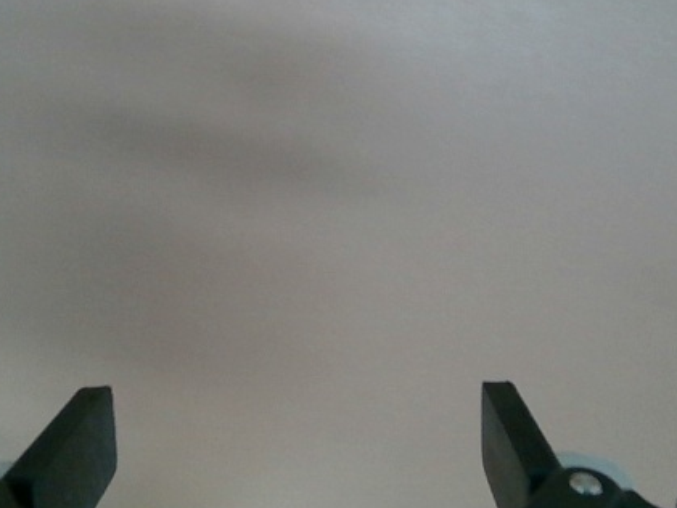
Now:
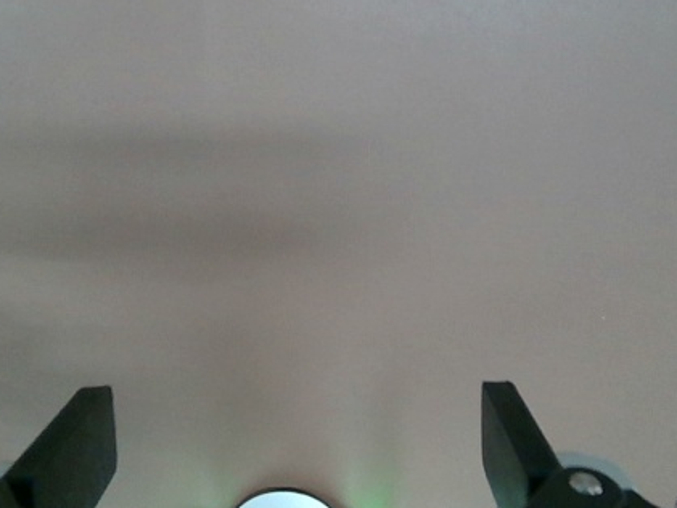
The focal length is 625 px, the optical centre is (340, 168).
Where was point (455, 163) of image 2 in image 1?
[442, 355]
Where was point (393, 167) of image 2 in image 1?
[369, 345]
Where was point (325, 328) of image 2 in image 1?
[252, 497]
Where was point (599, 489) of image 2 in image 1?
on the gripper
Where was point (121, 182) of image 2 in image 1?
[46, 291]
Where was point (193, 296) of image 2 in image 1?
hidden
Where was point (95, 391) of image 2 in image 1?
on the gripper
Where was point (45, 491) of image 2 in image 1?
on the gripper
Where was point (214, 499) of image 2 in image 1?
out of view
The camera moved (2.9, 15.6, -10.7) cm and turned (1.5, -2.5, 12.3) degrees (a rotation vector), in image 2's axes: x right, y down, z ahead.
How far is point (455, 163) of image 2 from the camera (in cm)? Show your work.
In image 1: (442, 355)
Lens distortion: small
With the camera's turn undone = (442, 355) rotated by (-1.5, 2.5, -12.3) degrees = (511, 345)
Parallax in y = 345 - 163 = 182 px
Pixels from centre = 345 - 168 = 177 px
Depth = (focal length * move down - pixels from centre * move ahead) / parallax = (625 * 15.6 - 177 * (-10.7)) / 182 = (9750 - (-1893.9)) / 182 = 11643.9 / 182 = 64.0 cm
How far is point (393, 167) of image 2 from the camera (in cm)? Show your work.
In image 1: (369, 345)
Lens distortion: small
With the camera's turn undone = (369, 345) rotated by (-1.5, 2.5, -12.3) degrees = (436, 350)
Parallax in y = 350 - 167 = 183 px
Pixels from centre = 350 - 168 = 182 px
Depth = (focal length * move down - pixels from centre * move ahead) / parallax = (625 * 15.6 - 182 * (-10.7)) / 183 = (9750 - (-1947.4)) / 183 = 11697.4 / 183 = 63.9 cm
